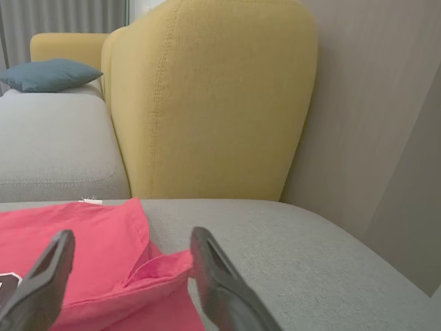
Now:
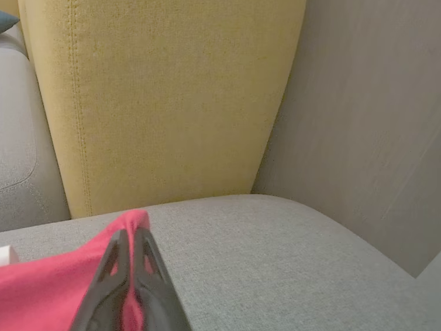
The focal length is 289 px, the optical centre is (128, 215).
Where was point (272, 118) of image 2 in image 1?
[291, 149]
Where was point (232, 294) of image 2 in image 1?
[239, 233]
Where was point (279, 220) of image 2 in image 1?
[284, 211]
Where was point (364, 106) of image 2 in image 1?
[353, 142]
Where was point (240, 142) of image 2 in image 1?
[265, 164]
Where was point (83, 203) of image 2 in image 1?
[146, 196]
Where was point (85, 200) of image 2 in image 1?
[148, 194]
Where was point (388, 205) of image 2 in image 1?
[370, 211]
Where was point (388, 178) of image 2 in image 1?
[369, 191]
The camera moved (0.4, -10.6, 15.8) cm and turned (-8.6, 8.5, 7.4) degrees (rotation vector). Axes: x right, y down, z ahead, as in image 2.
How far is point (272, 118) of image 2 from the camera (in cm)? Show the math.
Match in image 1: (291, 149)
Lens distortion: small
Corrected for the turn = (291, 149) rotated by (8.6, -8.5, -7.4) degrees = (233, 90)
Disparity in x = 233 - 272 = -39 px
Pixels from centre = 233 - 128 = 105 px
Depth = (focal length * move right - pixels from centre * move ahead) / disparity = (289 * 0.4 - 105 * 15.8) / (-39) = (115.6 - 1659) / (-39) = -1543.4 / (-39) = 39.6 cm
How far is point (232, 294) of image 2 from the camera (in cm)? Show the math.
Match in image 1: (239, 233)
Lens distortion: small
Corrected for the turn = (239, 233) rotated by (8.6, -8.5, -7.4) degrees = (191, 179)
Disparity in y = 179 - 294 = -115 px
Pixels from centre = 179 - 215 = -36 px
Depth = (focal length * move down - pixels from centre * move ahead) / disparity = (289 * (-10.6) - (-36) * 15.8) / (-115) = (-3063.4 - (-568.8)) / (-115) = -2494.6 / (-115) = 21.7 cm
